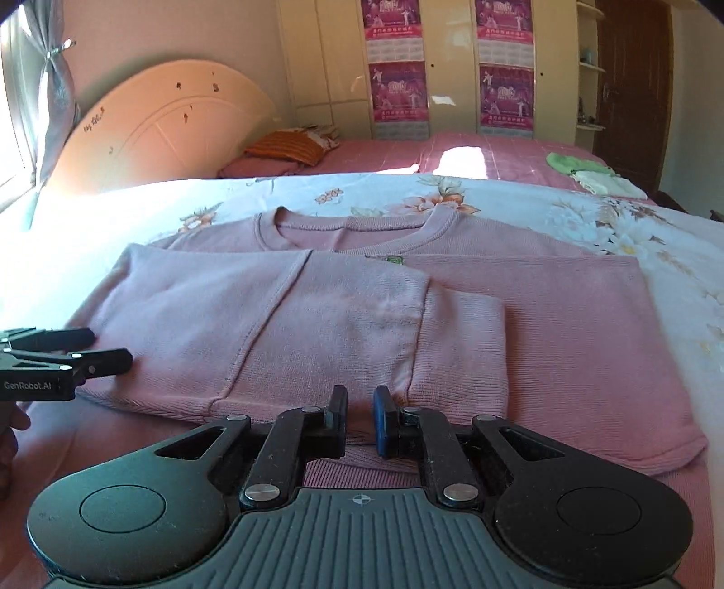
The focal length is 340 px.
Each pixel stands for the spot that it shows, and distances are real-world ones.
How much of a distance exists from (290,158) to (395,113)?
1030mm

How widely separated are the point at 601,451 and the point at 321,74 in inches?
100.13

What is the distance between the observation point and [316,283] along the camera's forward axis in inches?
9.11

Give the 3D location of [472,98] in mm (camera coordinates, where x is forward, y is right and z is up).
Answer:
(1851, 739, 1443)

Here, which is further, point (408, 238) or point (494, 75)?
point (494, 75)

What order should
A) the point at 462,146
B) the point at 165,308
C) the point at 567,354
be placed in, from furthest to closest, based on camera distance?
the point at 462,146 → the point at 165,308 → the point at 567,354

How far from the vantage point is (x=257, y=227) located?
323mm

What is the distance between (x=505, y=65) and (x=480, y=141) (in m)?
0.825

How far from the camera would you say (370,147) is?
1.691m

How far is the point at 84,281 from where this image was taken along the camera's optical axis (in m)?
0.316

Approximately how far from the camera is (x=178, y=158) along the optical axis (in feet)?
3.877

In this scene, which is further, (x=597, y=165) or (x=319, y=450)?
(x=597, y=165)

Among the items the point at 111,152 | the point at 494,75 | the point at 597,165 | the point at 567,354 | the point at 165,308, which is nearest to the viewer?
the point at 567,354

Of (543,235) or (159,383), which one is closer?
(159,383)

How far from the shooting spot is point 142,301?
25.3 centimetres

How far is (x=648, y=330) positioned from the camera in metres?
0.164

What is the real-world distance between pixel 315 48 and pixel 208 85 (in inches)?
40.38

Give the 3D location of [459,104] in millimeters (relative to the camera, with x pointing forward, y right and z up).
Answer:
(1906, 658, 1411)

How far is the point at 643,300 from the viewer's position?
0.605 ft

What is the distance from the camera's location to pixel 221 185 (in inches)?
18.27

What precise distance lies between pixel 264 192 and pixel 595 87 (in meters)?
2.909

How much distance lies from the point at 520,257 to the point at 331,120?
2.377 metres

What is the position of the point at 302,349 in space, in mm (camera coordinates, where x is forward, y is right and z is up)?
(185, -33, -20)
